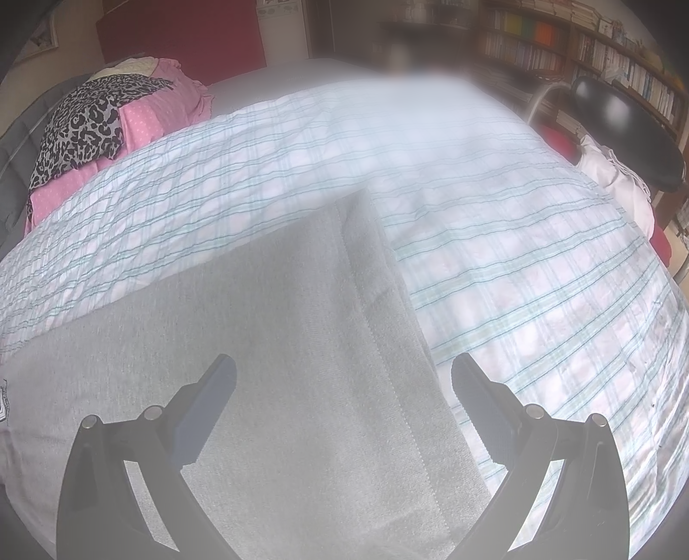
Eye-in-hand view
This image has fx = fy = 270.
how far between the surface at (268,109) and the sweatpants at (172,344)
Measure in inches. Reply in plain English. The straight-line distance between the surface at (268,109) and the sweatpants at (172,344) is 13.0 inches.
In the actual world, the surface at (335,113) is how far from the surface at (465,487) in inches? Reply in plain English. In the real scene, the surface at (335,113) and the surface at (465,487) are separated by 14.5 inches, point to point.
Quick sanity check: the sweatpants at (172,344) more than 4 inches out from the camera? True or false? true
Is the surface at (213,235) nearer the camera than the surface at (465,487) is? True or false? false
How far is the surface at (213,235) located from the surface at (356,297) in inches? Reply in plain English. The surface at (213,235) and the surface at (356,297) sit about 5.6 inches from each other.
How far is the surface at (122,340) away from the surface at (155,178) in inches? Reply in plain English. Going straight from the surface at (122,340) to the surface at (155,178) covers 8.7 inches.
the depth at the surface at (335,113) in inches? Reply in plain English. The camera sees the surface at (335,113) at a depth of 11.2 inches.
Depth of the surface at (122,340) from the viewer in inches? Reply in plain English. In this image, the depth of the surface at (122,340) is roughly 5.9 inches.
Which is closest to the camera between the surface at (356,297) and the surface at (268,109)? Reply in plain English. Looking at the surface at (356,297) and the surface at (268,109), the camera sits closer to the surface at (356,297).
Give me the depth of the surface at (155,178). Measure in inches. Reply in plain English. The distance between the lens and the surface at (155,178) is 10.2 inches.
